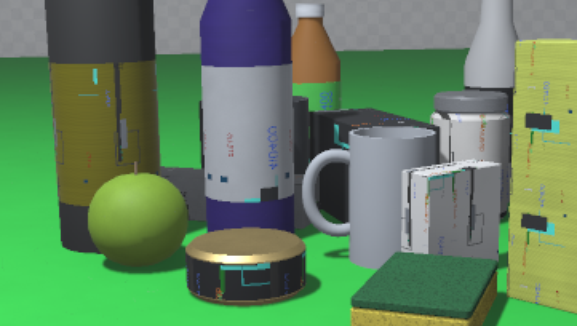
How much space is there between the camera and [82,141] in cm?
72.9

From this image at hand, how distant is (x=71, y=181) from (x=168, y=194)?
4.03 inches

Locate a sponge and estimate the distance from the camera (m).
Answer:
(425, 301), 0.531 m

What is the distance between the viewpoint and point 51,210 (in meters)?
0.91

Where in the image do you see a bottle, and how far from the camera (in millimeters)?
(246,77), 726 millimeters

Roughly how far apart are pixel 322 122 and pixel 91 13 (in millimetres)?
259

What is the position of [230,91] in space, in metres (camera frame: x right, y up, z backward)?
(-0.046, 0.057, -0.729)

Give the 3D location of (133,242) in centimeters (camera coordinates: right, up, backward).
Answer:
(-11.5, -5.9, -67.1)

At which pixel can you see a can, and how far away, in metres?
(245, 266), 0.598 metres

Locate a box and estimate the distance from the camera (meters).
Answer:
(453,210), 0.644 meters

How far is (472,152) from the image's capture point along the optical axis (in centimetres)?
80.1

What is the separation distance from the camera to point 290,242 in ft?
2.08

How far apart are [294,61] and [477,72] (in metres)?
0.18

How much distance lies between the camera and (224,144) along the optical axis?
2.425 feet

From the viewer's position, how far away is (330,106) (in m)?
0.95

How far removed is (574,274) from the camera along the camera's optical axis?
57.9 cm

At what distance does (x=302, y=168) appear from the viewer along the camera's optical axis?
0.89 metres
